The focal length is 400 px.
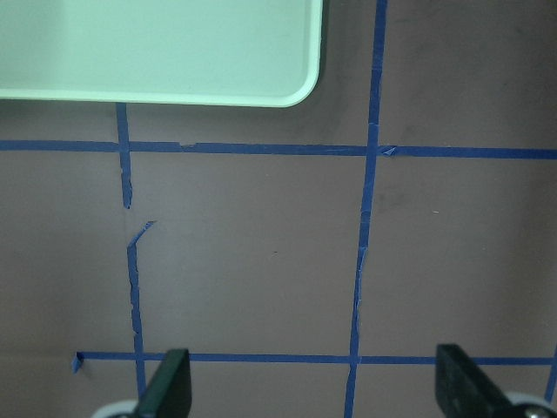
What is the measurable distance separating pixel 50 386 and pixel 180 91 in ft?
1.224

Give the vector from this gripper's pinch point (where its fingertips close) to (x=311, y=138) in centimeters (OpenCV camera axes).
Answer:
(1.8, -12.8, 23.3)

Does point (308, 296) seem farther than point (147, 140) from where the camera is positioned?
Yes

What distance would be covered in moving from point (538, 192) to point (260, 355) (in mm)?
343

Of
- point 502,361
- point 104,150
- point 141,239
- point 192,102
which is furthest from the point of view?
point 502,361

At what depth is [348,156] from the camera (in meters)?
0.399

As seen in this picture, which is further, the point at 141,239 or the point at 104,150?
the point at 141,239

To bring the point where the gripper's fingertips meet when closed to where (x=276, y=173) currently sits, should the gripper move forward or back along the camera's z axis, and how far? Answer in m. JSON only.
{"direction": "forward", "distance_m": 0.243}

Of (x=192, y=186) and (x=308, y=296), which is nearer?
(x=192, y=186)

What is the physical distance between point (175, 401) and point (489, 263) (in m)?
0.400

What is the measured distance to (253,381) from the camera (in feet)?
1.544

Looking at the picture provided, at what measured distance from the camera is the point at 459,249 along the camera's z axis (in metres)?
0.427

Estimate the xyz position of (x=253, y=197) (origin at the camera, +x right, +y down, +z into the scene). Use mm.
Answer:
(-26, -13, 410)

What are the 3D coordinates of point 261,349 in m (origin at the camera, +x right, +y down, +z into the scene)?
(-0.021, 0.158, 0.458)

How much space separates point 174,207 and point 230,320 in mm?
140

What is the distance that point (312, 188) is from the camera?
40.8 centimetres

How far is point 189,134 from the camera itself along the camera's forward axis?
0.392 meters

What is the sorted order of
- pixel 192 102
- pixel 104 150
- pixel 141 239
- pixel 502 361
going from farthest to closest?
pixel 502 361 → pixel 141 239 → pixel 104 150 → pixel 192 102

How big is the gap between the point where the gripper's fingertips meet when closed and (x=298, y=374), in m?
0.335

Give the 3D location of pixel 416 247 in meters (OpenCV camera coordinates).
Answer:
(0.144, 0.039, 0.426)

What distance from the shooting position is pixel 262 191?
408 mm

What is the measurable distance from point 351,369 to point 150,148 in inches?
12.99

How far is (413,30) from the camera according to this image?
36.8 cm

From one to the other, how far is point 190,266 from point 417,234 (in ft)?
0.793

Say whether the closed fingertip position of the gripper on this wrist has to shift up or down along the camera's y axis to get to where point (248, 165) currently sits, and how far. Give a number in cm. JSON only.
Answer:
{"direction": "up", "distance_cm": 10.3}

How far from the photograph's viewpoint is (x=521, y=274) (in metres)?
0.436

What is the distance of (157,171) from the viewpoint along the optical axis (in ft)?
1.317
